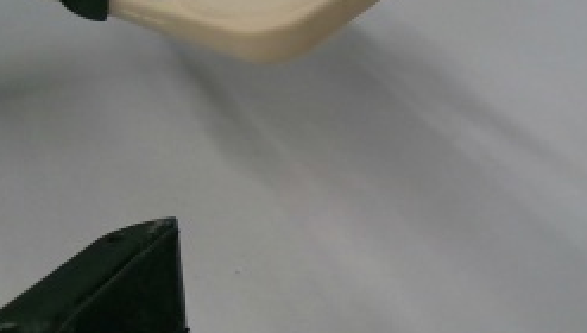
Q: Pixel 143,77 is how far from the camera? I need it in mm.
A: 366 mm from the camera.
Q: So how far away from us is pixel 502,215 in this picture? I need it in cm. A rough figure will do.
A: 22 cm, roughly.
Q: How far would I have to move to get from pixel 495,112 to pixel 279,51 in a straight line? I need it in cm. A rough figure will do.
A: That's roughly 16 cm.
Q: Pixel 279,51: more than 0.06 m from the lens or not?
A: yes
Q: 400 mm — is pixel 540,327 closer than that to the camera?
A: yes
